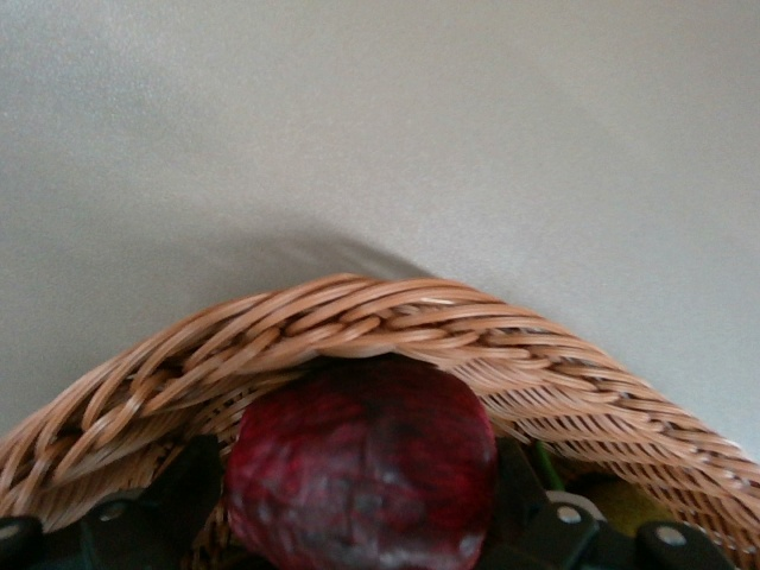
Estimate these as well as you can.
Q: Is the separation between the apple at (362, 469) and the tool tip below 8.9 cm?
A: yes
